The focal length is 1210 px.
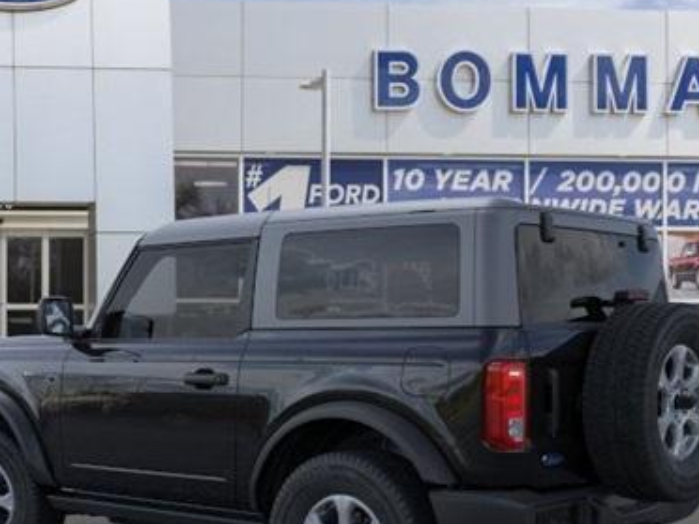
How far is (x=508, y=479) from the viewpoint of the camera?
16.5 feet

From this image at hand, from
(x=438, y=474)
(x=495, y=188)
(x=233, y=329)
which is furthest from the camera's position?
(x=495, y=188)

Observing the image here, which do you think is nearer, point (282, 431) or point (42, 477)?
point (282, 431)

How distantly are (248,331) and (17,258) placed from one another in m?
14.4

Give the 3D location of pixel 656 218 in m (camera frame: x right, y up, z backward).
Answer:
(5.09, 0.71, -20.15)

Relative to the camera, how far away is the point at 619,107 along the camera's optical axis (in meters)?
19.8

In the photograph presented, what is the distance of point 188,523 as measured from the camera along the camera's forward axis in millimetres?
6095

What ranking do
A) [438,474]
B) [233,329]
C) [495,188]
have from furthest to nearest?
1. [495,188]
2. [233,329]
3. [438,474]

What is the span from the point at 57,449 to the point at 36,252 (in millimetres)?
13424

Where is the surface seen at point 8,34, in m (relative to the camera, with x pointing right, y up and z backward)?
(-4.96, 3.30, -17.92)

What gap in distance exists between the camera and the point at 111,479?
643 cm

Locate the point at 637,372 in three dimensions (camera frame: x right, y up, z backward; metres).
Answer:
(1.20, -0.46, -5.05)

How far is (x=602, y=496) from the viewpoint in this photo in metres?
5.29

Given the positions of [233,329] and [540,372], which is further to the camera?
[233,329]

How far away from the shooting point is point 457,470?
16.6 feet

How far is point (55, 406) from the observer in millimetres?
6705

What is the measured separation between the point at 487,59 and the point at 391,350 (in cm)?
1492

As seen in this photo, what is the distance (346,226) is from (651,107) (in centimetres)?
1518

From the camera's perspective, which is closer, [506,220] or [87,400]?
[506,220]

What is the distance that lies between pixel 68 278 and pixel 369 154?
17.1 ft

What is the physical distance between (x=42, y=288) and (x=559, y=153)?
28.3ft

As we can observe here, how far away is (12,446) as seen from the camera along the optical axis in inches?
272

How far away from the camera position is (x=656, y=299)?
21.0ft
